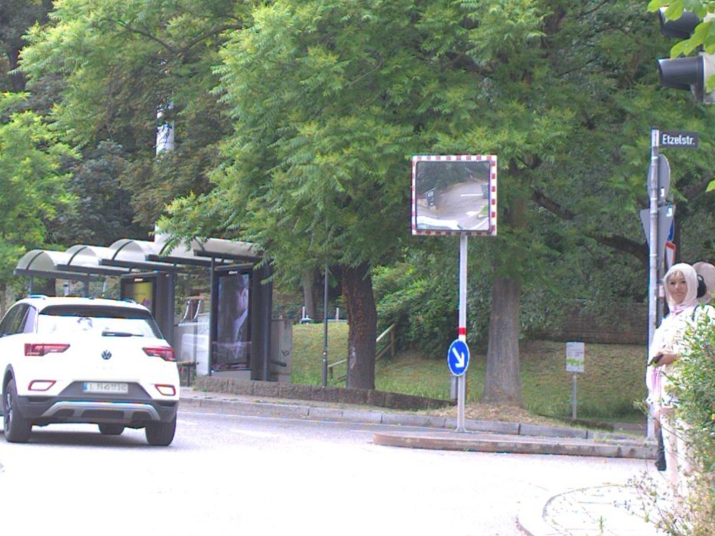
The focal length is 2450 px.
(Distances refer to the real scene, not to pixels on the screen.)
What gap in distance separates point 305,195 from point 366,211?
1.04 metres

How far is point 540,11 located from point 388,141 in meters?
2.96

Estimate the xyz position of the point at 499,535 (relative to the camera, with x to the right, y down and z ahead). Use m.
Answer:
(0.87, 1.63, 15.07)

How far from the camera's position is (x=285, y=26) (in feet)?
106

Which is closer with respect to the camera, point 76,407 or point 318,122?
point 76,407

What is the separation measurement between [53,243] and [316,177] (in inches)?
970

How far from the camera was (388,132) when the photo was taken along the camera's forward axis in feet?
110

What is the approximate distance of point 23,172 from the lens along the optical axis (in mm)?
55619

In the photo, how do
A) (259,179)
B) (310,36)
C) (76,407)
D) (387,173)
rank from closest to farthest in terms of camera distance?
(76,407), (310,36), (387,173), (259,179)

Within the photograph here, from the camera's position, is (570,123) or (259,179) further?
(259,179)

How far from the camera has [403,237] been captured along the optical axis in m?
37.4

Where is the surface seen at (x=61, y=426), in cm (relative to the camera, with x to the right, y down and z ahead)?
(-302, 160, 2491)

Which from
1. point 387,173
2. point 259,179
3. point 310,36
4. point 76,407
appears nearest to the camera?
point 76,407

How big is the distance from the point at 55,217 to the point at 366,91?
2283 centimetres

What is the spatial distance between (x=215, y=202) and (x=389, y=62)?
23.7 ft

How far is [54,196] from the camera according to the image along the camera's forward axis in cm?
5584

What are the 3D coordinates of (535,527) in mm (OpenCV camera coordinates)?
(1137, 1640, 15653)

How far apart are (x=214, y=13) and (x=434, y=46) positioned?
3401 millimetres

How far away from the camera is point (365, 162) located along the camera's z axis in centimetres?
3343

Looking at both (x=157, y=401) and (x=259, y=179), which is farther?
(x=259, y=179)

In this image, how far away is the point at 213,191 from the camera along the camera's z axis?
42.5 meters

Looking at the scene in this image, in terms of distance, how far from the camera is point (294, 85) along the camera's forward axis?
109 ft

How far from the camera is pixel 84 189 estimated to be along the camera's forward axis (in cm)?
5652
